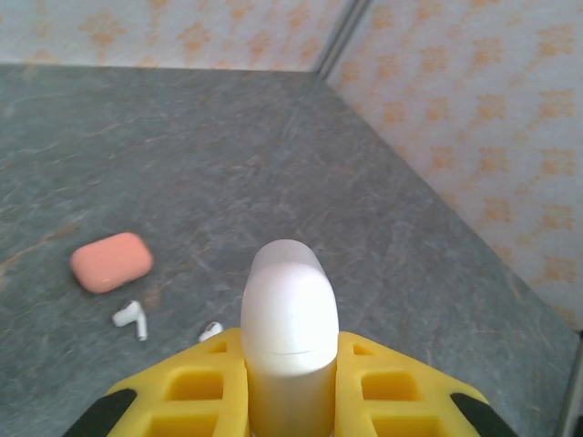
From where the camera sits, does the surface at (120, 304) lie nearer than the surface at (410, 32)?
Yes
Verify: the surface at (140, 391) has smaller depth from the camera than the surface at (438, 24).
Yes
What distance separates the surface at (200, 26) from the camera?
That's 22.4 in.
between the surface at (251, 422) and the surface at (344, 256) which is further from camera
The surface at (344, 256) is further.
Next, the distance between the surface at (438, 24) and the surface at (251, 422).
Straight line: 29.9 in.
